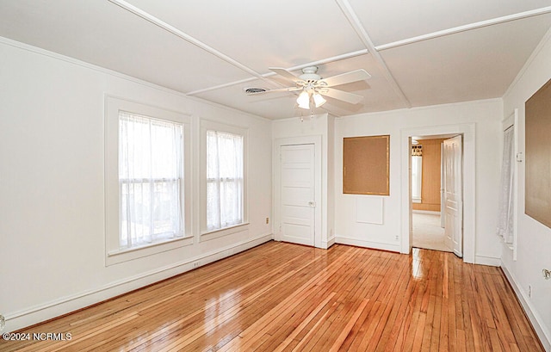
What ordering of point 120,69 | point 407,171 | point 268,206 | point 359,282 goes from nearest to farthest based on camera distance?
point 120,69, point 359,282, point 407,171, point 268,206

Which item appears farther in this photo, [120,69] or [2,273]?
[120,69]

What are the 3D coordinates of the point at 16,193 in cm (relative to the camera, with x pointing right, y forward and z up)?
(-236, 254, -16)

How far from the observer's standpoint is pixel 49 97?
2.75 metres

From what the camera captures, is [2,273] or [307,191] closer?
[2,273]

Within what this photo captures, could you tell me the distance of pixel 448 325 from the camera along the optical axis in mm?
2730

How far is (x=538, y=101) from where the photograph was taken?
2.54m

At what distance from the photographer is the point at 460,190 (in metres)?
4.71

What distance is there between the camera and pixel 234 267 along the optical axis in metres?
4.39

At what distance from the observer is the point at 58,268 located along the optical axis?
2.80m

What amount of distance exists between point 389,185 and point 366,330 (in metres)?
3.16

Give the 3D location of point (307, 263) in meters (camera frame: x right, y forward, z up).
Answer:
(0.53, 4.56, -1.44)

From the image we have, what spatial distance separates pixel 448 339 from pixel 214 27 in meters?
3.36

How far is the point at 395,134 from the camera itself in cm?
517

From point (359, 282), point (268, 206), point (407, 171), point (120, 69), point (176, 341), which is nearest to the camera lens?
point (176, 341)

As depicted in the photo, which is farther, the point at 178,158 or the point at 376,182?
the point at 376,182

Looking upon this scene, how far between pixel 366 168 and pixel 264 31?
384 cm

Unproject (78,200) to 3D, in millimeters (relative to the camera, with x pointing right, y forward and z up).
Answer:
(-2091, 2965, -256)

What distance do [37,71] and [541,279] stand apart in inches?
199

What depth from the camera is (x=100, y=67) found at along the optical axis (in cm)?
309

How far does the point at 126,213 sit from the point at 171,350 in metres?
1.76

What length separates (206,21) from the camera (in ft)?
7.07

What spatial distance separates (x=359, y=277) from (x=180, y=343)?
100 inches
